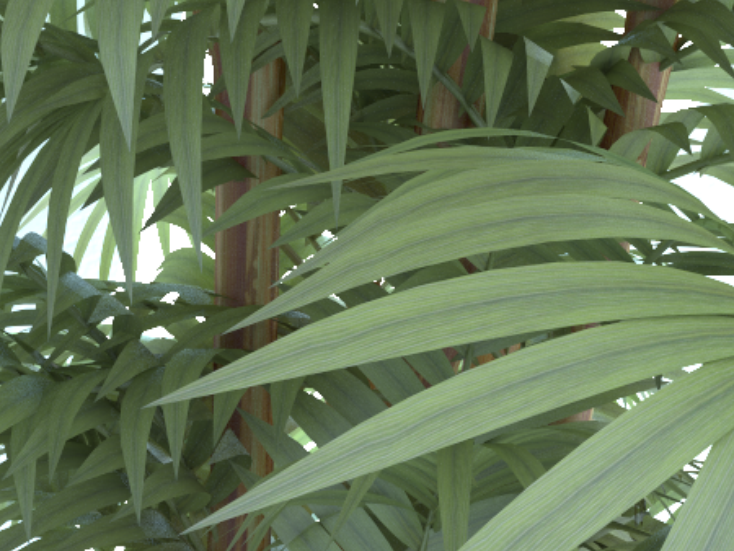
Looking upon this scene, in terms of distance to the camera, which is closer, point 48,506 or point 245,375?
point 245,375

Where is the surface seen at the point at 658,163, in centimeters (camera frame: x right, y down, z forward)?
(12, -5, 59)

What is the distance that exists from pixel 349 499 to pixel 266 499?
0.18 metres

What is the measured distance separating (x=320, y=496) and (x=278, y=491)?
0.32 m

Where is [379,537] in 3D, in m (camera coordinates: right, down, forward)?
(0.00, 0.10, 0.53)

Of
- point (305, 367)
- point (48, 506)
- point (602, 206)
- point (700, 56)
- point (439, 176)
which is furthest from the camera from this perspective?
point (700, 56)

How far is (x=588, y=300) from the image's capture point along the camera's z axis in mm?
224

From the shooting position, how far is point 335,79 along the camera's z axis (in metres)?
0.48

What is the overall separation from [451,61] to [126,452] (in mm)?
197

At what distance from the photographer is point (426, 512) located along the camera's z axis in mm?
582

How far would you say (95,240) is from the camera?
1.80m

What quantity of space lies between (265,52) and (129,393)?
161mm

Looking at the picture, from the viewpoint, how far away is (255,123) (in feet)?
2.03

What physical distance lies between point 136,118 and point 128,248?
4 centimetres

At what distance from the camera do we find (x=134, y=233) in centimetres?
100

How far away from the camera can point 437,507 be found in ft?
1.66

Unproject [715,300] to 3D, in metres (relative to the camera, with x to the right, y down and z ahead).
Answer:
(0.06, 0.00, 0.24)

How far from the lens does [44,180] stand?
0.55m

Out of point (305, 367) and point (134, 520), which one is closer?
point (305, 367)

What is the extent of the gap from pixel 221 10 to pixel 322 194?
3.1 inches

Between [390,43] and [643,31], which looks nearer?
[390,43]

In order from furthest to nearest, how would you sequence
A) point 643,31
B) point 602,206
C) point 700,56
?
point 700,56
point 643,31
point 602,206

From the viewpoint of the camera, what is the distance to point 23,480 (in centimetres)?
50
